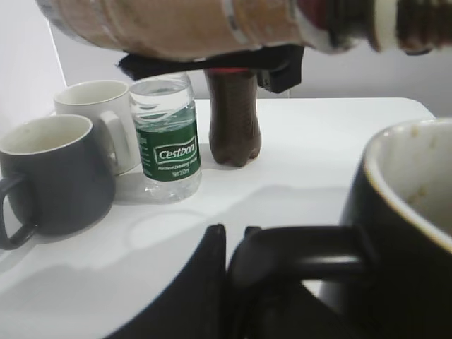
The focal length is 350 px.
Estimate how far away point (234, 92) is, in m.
0.350
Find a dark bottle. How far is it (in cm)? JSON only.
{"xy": [233, 120], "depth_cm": 37.0}
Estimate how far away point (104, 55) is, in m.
0.594
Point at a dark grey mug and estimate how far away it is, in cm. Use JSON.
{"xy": [52, 176], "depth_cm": 27.9}
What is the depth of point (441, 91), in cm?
57.0
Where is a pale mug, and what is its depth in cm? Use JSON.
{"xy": [91, 113], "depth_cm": 35.0}
